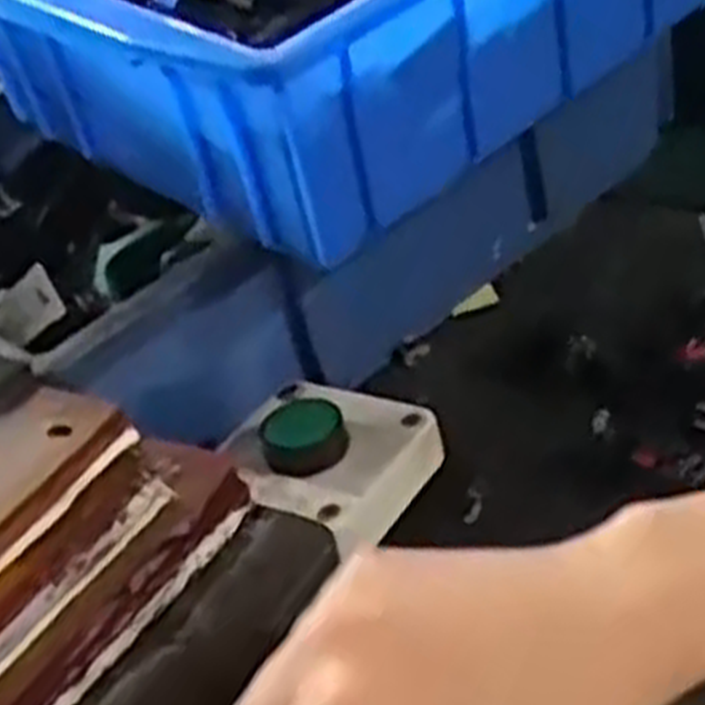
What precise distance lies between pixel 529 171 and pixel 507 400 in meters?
0.123

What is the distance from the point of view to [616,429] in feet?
1.529

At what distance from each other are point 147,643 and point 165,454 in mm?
65

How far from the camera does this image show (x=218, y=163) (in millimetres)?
450

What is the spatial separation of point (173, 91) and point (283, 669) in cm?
22.4

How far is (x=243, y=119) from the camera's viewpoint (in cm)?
42.0

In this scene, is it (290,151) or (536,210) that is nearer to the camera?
(290,151)

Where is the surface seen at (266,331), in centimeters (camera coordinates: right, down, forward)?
(-3.3, -0.8, 50.8)

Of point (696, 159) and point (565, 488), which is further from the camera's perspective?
point (696, 159)

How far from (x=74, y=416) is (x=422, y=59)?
16.6 centimetres

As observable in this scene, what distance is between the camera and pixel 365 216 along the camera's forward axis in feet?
1.447

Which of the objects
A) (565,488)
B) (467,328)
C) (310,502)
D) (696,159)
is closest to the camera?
(310,502)

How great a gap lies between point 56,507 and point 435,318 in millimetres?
257

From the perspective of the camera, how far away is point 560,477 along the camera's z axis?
46.4 centimetres

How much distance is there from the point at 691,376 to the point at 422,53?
0.513ft

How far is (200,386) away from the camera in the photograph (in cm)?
49.1

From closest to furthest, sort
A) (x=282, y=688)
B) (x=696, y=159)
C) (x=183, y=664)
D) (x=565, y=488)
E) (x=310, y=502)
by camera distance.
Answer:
1. (x=282, y=688)
2. (x=183, y=664)
3. (x=310, y=502)
4. (x=565, y=488)
5. (x=696, y=159)

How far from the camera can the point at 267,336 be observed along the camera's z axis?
51.0 centimetres

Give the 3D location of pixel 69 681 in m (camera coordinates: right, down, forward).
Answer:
(-0.076, 0.090, 0.354)

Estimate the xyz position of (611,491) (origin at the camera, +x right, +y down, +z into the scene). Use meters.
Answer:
(0.093, 0.050, 0.446)

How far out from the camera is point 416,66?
0.432 meters

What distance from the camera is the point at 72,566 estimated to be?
0.364 metres

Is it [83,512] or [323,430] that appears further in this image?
[323,430]
